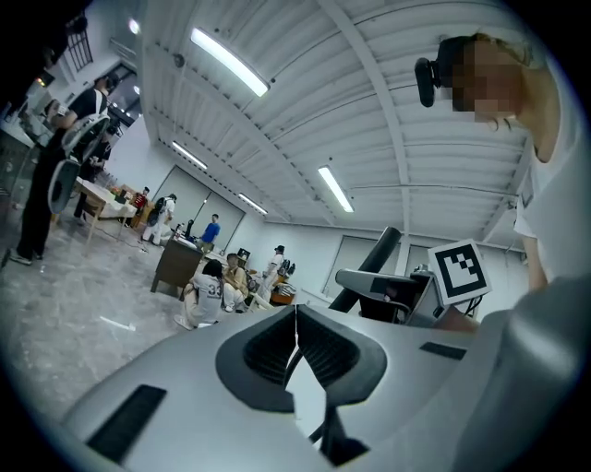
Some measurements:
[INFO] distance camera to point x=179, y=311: 1.28 meters
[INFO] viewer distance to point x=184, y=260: 1.50 meters
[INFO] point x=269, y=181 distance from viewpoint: 3.62 meters
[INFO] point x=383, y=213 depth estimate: 2.82 meters
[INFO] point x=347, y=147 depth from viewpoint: 1.81 meters
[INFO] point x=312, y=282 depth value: 3.84 meters
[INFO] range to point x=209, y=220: 4.42 meters
